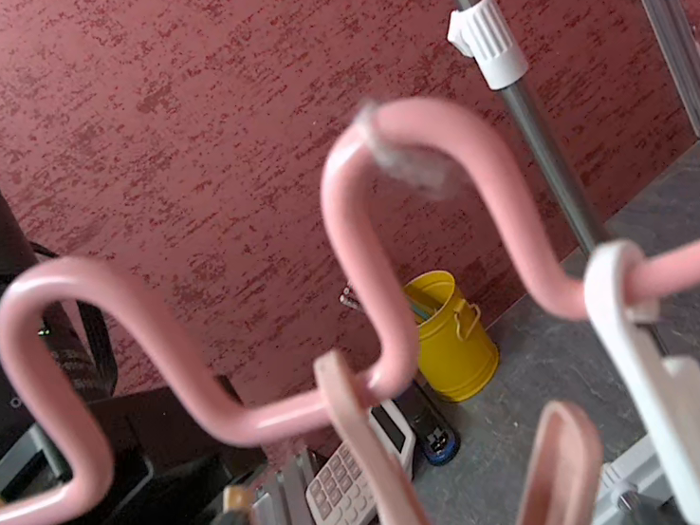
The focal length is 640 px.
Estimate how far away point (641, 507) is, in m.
0.092
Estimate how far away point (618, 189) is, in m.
0.956
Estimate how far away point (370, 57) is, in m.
0.781
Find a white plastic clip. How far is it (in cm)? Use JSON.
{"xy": [479, 34], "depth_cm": 38.9}
